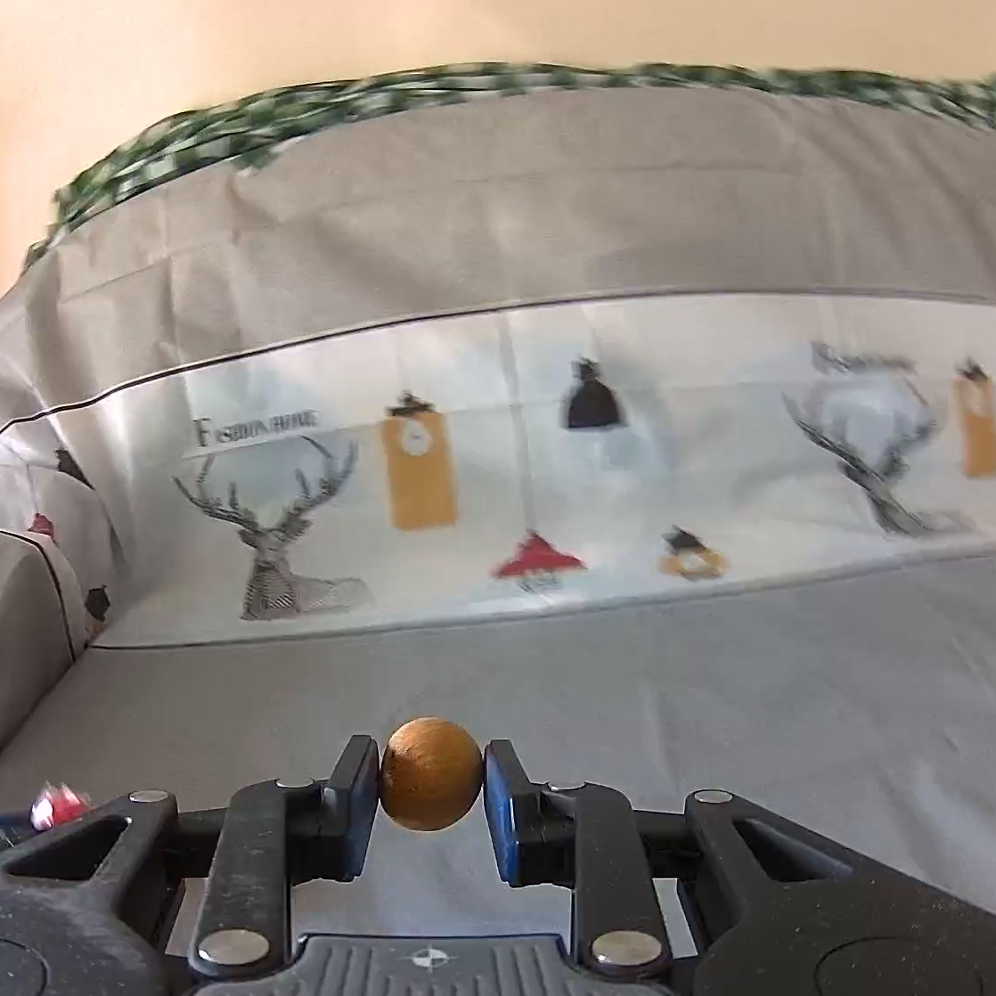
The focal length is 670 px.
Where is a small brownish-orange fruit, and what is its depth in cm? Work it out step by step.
Location: (430, 778)
Edge pixels: (430, 718), (430, 830)
Size in pixels = 830 − 718 = 112 px
Actual size ≈ 2.4 cm
Depth = focal length × actual size / size in pixels = 670 × 2.4 / 112 = 14.4 cm
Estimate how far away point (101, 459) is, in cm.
63.7
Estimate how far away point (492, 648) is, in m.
0.516
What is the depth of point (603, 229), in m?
0.531
